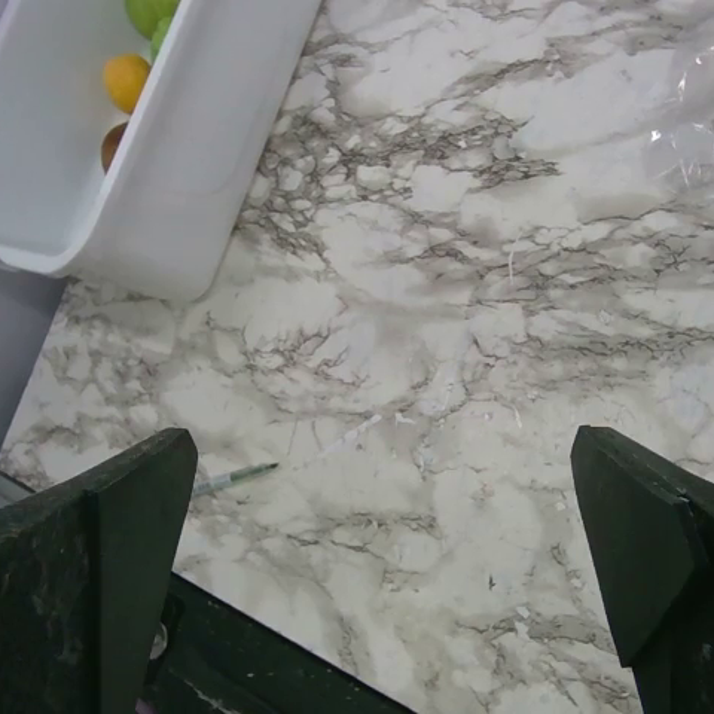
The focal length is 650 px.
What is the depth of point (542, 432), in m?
0.414
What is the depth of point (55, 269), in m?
0.475
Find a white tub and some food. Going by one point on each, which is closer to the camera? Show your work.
White tub: pixel (131, 226), depth ≈ 50.0 cm
Food: pixel (127, 70), depth ≈ 69.3 cm
Depths: 50.0 < 69.3
Closer to the camera: white tub
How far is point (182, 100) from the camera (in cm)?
51.0
